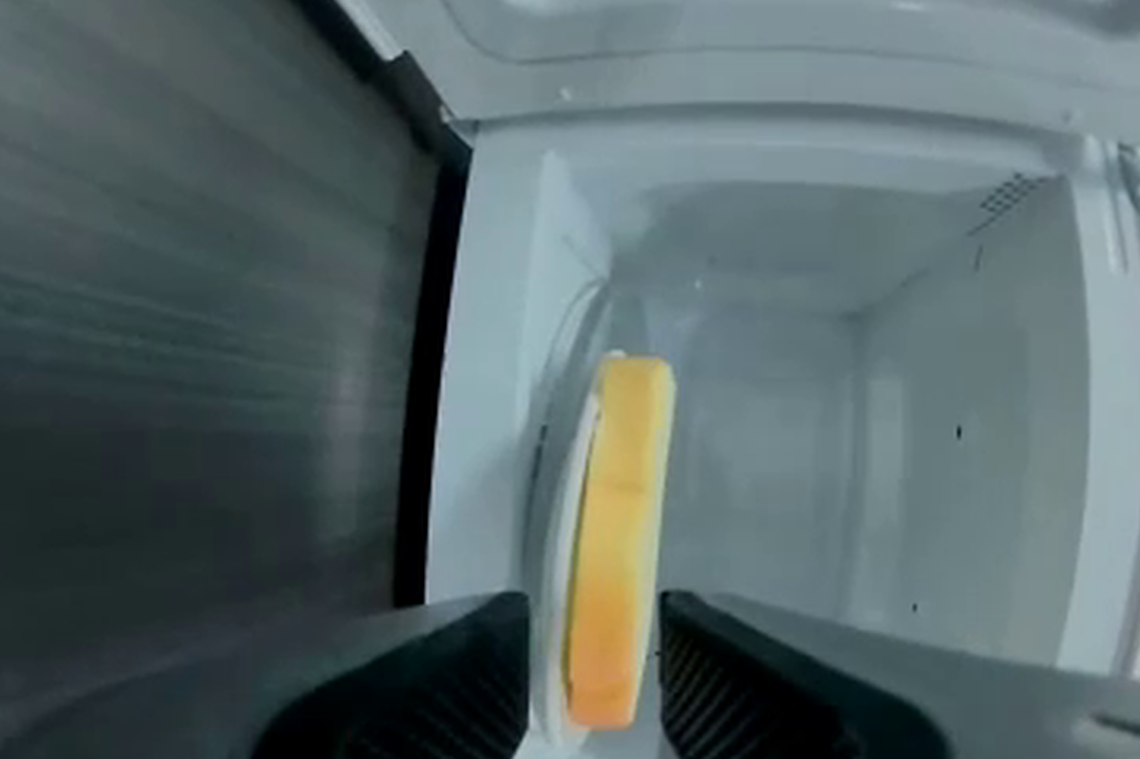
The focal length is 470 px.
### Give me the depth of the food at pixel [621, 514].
12.3cm

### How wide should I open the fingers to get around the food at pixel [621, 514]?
2.3cm

